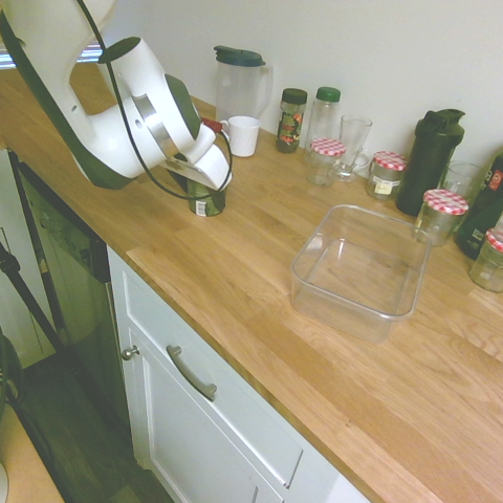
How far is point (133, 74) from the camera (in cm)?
54.4
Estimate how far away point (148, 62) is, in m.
0.556
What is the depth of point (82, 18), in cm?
37.2
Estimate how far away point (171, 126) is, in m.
0.538
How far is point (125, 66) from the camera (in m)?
0.546
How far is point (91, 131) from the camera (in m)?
0.507
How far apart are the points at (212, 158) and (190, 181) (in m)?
0.184
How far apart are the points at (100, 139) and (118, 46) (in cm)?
14.7
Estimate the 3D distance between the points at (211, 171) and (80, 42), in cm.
30.7
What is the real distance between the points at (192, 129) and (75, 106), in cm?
14.9
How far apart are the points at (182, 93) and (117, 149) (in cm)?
11.3
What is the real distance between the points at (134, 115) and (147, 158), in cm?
5.6
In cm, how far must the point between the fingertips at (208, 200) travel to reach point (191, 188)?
4.5
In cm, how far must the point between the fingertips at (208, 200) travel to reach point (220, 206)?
5.2
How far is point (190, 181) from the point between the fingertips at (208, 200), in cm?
5.3
